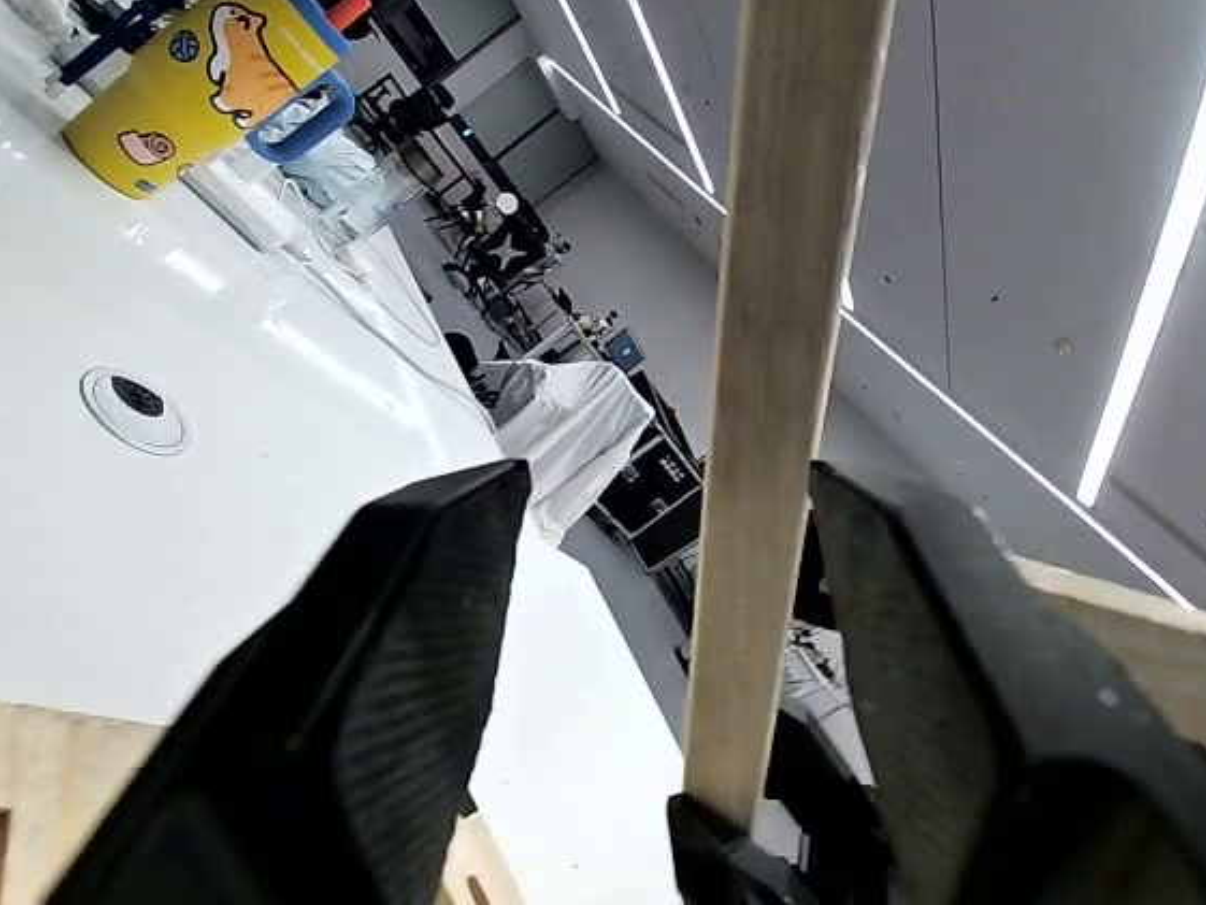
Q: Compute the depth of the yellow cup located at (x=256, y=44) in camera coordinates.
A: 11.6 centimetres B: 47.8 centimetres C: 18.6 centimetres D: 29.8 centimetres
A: B
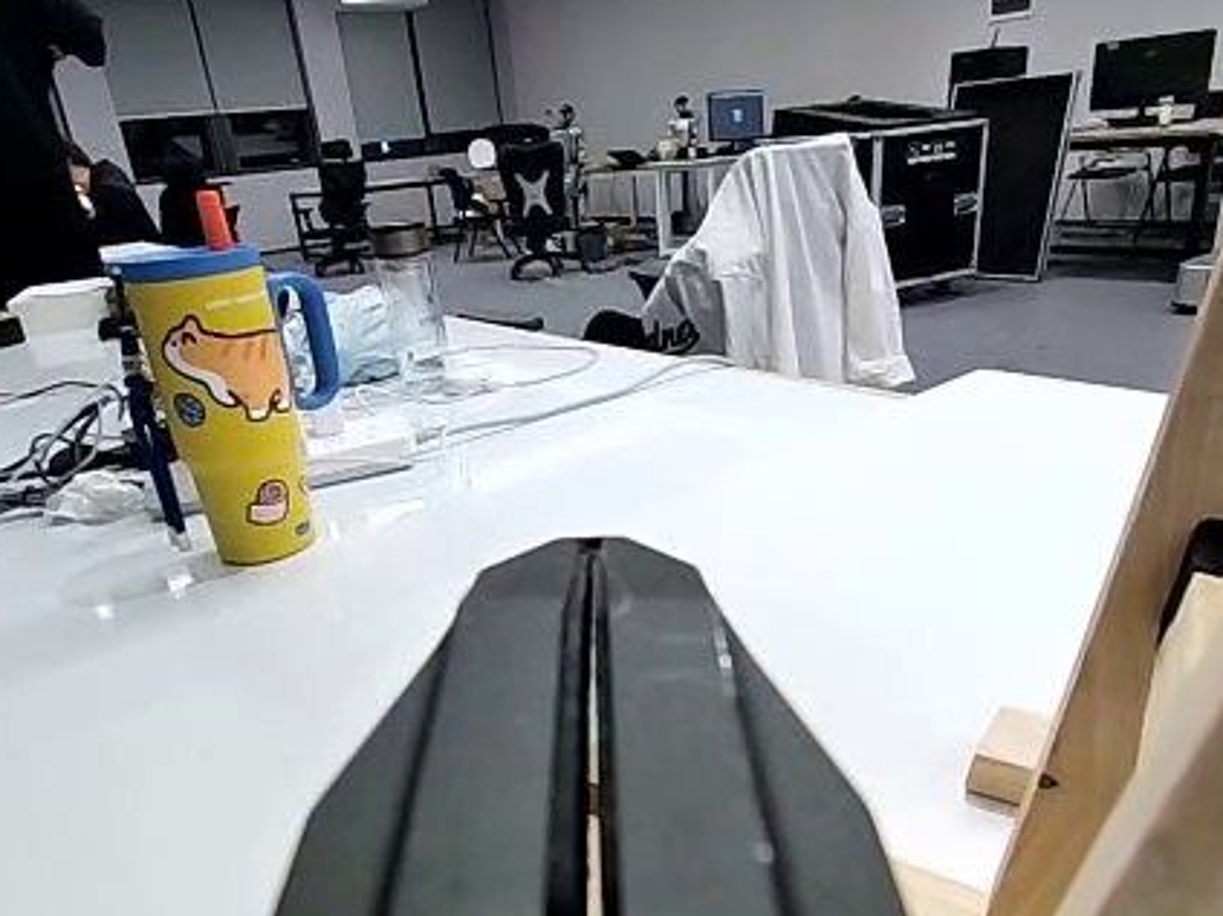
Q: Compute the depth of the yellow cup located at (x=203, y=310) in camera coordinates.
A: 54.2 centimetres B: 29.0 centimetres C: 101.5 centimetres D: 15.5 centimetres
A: A
